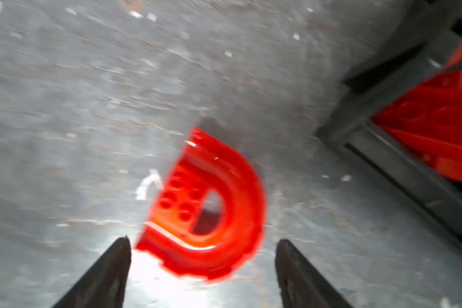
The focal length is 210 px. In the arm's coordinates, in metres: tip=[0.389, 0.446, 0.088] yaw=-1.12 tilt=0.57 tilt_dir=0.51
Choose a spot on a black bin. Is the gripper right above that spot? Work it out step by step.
Black bin: at (408, 188)
Spot straight below the gripper: (205, 205)
Gap right in the image: about 0.127 m
Gap up in the image: about 0.019 m
Image right, in the arm's axes = (cos(yaw), sin(yaw)) = (cos(-1.12), sin(-1.12)) = (0.436, -0.900)
Image up, in the arm's axes = (-sin(yaw), cos(yaw)) = (0.900, 0.436)
Move = gap right * image right + gap up * image up = 0.127 * (0.436, -0.900) + 0.019 * (0.900, 0.436) = (0.072, -0.106) m
Goal = tip + move = (0.389, 0.446) + (0.072, -0.106) = (0.461, 0.340) m
Length of the move = sqrt(0.072^2 + (-0.106)^2) = 0.128 m
Lined up (within 0.02 m)? 0.128 >= 0.02, so no
